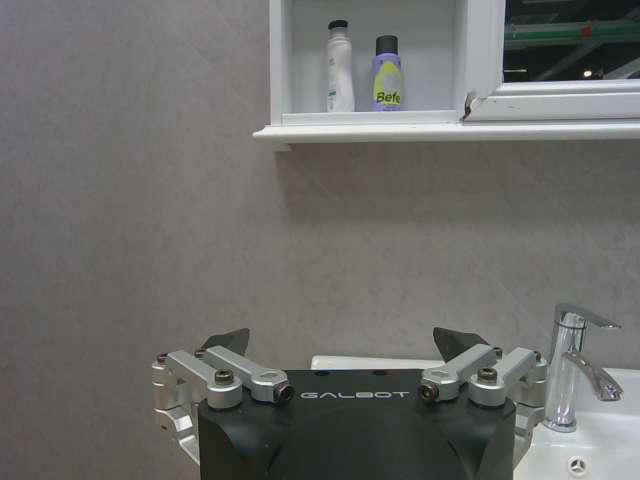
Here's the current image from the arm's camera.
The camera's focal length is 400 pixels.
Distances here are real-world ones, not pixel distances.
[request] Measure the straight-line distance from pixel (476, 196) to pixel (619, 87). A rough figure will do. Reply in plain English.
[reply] Roughly 0.23 m in a straight line.
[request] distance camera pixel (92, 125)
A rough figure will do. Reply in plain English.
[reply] Looks like 0.73 m.
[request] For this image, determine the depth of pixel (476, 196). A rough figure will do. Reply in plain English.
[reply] 0.65 m.
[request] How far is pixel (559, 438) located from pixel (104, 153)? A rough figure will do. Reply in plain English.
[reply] The distance is about 0.90 m.
